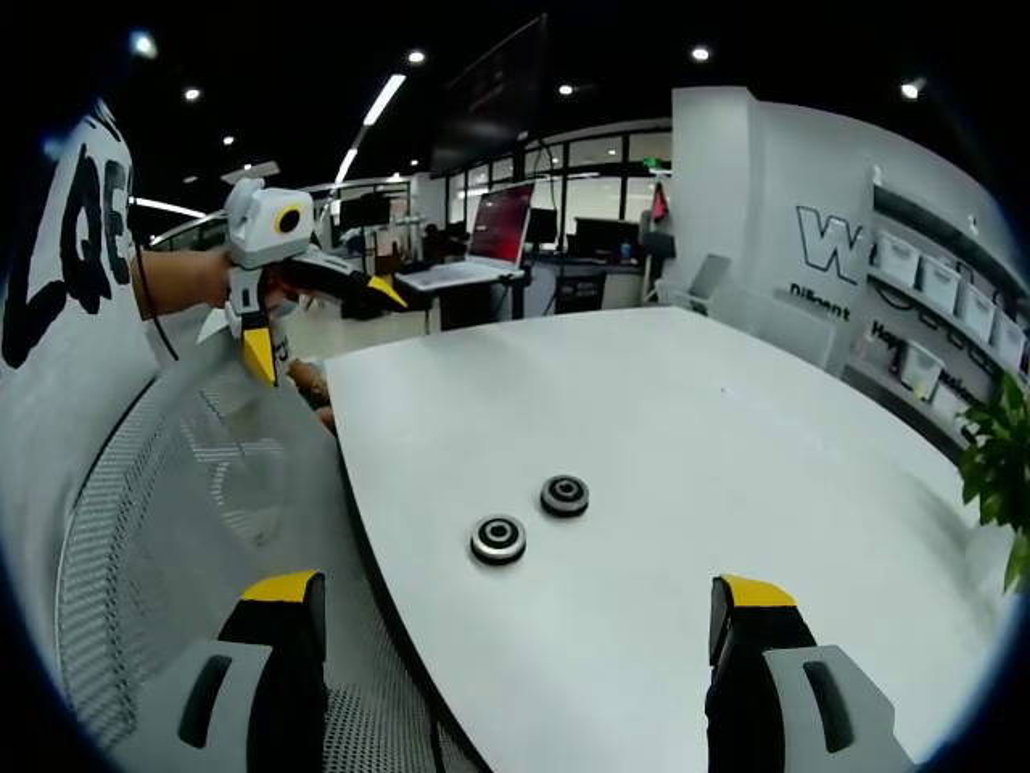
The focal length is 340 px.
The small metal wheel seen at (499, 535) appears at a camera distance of 0.250 meters.
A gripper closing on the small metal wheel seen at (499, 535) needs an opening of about 0.042 meters.
